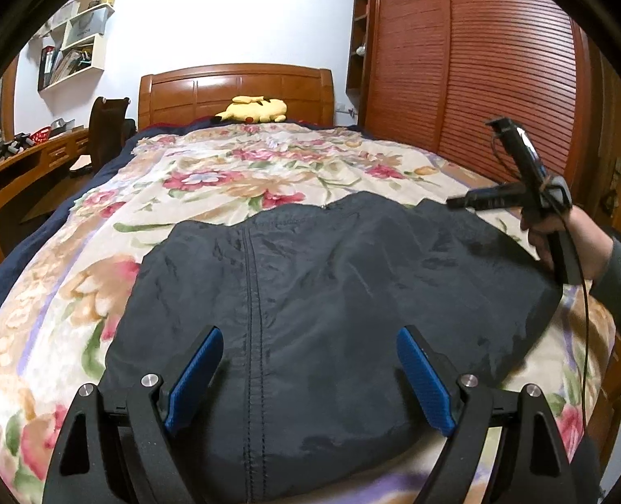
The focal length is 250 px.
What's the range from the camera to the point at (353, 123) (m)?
Roughly 1.855 meters from the viewpoint.
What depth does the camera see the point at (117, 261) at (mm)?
I'd estimate 260 millimeters.
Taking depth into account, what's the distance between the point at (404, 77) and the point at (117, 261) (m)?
approx 1.527 meters
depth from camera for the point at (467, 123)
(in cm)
That's 83.3 centimeters.
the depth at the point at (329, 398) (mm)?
Close to 103 millimeters.
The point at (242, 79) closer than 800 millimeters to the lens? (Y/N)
N
